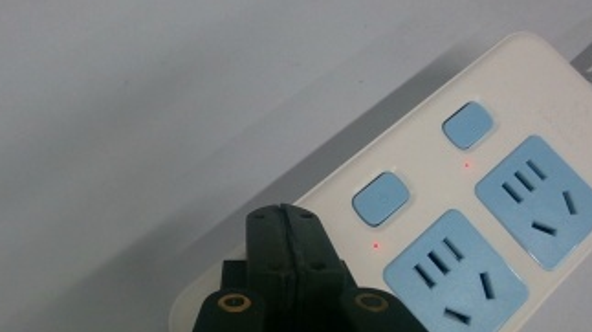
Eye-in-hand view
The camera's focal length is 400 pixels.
- What's the as-the-crow-flies distance from the power strip @ (475, 202) to the small blue switch @ (383, 197)?
[1] 242 millimetres
[2] 60 millimetres
[3] 30 millimetres
[4] 121 millimetres
- [3] 30 millimetres
- Estimate how far from the lens the power strip is.
[1] 125 millimetres
[2] 182 millimetres
[3] 86 millimetres
- [1] 125 millimetres
- width of the small blue switch @ (383, 197)?
- 11 millimetres
